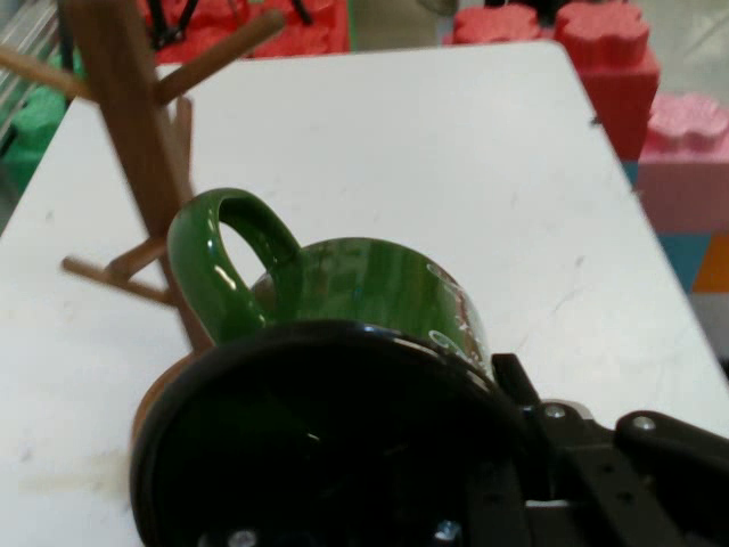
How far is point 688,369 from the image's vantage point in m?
0.497

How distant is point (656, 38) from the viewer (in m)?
2.118

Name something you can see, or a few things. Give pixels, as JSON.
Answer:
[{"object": "green handle", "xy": [228, 256]}]

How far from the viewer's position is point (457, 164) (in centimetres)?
70.3

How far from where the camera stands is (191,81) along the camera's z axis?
277mm

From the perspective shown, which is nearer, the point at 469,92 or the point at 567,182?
the point at 567,182

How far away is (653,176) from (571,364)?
0.726 metres

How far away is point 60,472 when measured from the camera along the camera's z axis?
47.7 cm

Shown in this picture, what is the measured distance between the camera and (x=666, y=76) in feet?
6.415

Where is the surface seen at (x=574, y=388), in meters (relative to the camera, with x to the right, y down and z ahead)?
(0.149, 0.082, 0.493)

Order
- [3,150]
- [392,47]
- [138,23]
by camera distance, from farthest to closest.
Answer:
1. [392,47]
2. [3,150]
3. [138,23]

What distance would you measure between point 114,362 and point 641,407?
0.393 metres

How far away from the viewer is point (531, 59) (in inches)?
33.47

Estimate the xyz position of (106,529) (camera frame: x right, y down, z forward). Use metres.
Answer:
(-0.165, 0.164, 0.443)

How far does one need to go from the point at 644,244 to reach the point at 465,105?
28.1 centimetres

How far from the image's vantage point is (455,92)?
0.807 metres

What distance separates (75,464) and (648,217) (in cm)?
100.9

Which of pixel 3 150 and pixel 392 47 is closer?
pixel 3 150
